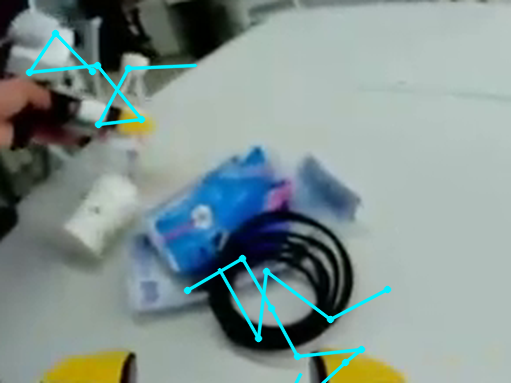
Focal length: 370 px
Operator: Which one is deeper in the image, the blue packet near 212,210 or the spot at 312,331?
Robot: The blue packet near 212,210, it's more distant.
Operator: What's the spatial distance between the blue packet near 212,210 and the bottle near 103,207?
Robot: roughly 0.110 m
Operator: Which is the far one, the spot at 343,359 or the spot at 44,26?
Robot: I'd go with the spot at 44,26.
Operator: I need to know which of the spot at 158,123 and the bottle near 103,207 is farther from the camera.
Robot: Probably the spot at 158,123.
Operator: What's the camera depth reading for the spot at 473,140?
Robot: Approximately 0.360 m.
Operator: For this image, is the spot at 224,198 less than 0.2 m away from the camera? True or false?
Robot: false
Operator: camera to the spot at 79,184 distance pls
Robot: The spot at 79,184 sits about 0.522 m away.
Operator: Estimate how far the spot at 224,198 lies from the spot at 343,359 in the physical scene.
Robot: Roughly 0.257 m in a straight line.
